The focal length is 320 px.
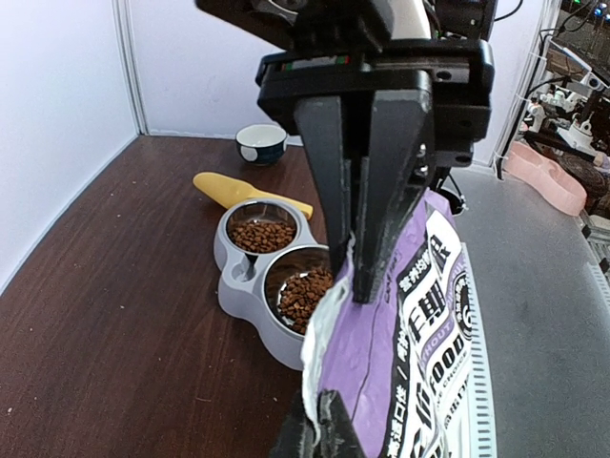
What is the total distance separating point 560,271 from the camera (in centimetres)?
51.7

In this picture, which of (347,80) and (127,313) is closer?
(347,80)

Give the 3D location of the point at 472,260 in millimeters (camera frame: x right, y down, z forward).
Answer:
(283, 38, 525)

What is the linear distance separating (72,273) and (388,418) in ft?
1.85

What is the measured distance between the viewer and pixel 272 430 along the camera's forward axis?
1.066 ft

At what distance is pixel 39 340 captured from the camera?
1.175 ft

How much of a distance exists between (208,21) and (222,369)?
29.24 inches

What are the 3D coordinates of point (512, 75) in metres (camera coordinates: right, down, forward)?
(0.471, -0.387, 0.595)

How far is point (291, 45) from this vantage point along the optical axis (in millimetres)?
119

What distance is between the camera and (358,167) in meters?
0.13

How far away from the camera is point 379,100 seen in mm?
105

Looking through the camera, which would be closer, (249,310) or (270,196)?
(249,310)

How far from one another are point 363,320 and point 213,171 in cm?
61.9

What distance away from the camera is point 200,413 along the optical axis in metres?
0.33

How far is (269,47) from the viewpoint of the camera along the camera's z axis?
658 millimetres

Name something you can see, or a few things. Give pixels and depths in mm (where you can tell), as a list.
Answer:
- bag [419,352]
- pet food [305,291]: 417 mm

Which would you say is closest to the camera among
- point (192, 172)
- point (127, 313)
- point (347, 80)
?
point (347, 80)

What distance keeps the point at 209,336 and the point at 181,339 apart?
4.0cm
